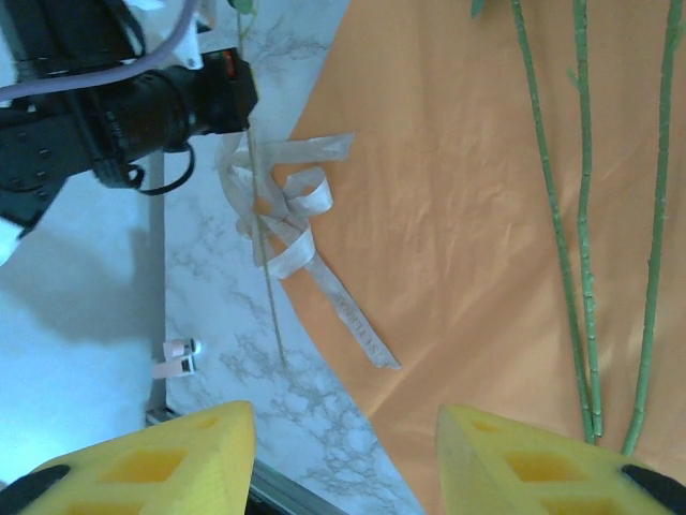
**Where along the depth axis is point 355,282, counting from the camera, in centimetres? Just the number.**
41.2

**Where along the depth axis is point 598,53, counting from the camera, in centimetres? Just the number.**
26.7

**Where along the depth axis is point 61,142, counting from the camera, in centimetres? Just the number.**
25.9

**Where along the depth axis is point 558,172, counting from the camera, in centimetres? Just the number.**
28.5

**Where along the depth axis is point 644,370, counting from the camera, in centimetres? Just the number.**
25.6

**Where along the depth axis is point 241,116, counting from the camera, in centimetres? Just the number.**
36.7

